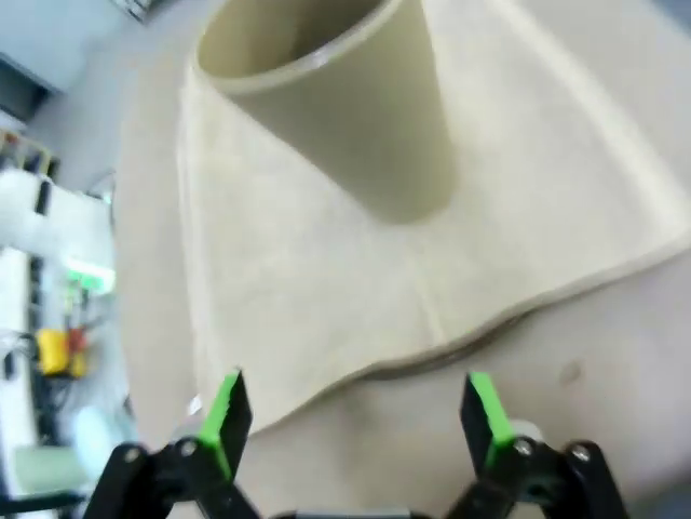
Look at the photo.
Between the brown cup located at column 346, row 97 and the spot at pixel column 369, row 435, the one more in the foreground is the brown cup located at column 346, row 97.
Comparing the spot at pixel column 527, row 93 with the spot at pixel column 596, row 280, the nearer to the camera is the spot at pixel column 596, row 280.
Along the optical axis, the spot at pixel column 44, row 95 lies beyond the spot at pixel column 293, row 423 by 321.0cm.
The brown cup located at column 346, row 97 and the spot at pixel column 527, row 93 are 16.9cm apart.
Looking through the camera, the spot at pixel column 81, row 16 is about 244.7cm away.
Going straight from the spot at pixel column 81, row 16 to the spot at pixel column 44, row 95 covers 167.5cm.
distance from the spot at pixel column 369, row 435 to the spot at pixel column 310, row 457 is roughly 4.6cm
